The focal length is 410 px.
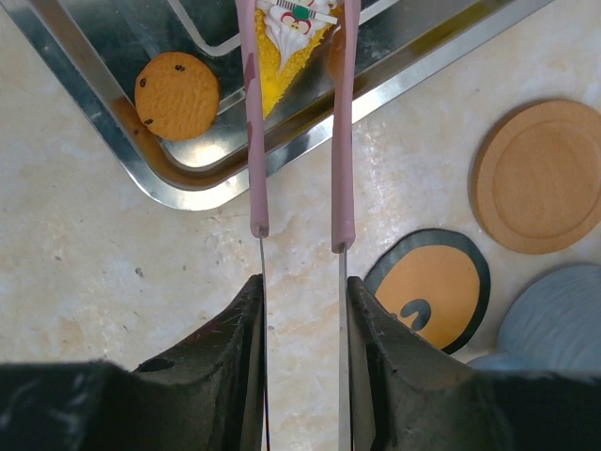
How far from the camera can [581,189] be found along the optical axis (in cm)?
23.0

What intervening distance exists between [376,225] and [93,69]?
6.61 inches

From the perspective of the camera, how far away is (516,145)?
22.2 centimetres

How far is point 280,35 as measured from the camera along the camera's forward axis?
0.18 m

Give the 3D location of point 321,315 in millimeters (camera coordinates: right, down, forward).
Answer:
(13, 55, 250)

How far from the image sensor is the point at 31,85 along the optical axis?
0.687 feet

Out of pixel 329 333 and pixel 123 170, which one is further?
pixel 329 333

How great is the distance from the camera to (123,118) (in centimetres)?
20.8

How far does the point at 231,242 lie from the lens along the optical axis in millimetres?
235

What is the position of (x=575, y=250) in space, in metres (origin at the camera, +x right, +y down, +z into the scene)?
(0.174, 0.016, 0.245)

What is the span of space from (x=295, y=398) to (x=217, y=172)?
154 mm

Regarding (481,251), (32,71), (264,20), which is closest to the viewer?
(264,20)

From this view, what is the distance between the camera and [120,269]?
23.6 centimetres

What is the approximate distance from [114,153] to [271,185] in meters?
0.08

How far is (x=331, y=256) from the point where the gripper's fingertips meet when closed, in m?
0.09

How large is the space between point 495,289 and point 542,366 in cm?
5.2

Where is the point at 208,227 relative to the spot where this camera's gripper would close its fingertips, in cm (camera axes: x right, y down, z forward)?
(-5.6, -2.0, 8.4)

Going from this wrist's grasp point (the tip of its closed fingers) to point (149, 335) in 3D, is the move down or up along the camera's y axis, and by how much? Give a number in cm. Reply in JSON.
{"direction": "down", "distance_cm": 4.5}

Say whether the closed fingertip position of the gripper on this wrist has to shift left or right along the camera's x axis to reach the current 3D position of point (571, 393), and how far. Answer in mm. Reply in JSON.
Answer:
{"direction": "right", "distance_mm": 18}

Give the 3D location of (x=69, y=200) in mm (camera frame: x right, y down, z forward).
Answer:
(-124, -13, 225)

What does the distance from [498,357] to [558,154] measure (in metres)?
0.13

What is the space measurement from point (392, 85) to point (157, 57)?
11.8 cm

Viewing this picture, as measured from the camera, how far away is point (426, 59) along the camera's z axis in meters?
0.20

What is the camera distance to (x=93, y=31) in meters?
0.20

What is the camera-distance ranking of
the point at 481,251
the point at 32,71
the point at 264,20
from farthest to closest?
the point at 481,251, the point at 32,71, the point at 264,20

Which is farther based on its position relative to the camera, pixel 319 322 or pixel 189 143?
pixel 319 322

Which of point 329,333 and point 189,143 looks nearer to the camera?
point 189,143
